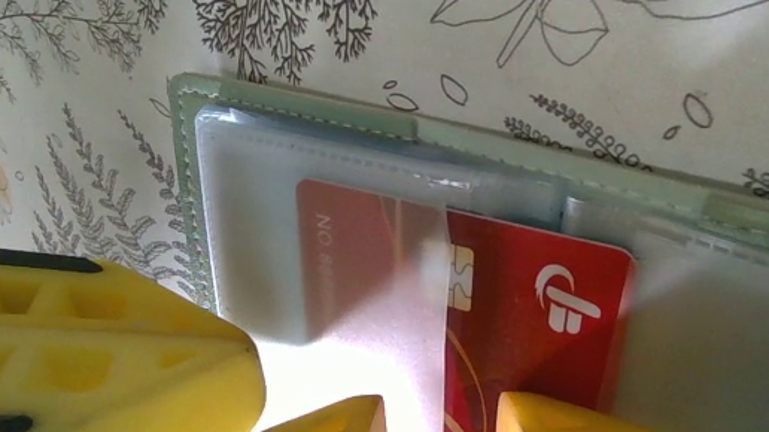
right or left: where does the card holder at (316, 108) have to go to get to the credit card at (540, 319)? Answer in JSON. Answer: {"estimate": "right"}
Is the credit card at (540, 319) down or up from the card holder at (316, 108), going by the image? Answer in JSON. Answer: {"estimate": "down"}
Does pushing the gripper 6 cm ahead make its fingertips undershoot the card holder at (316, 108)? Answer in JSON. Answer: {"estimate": false}
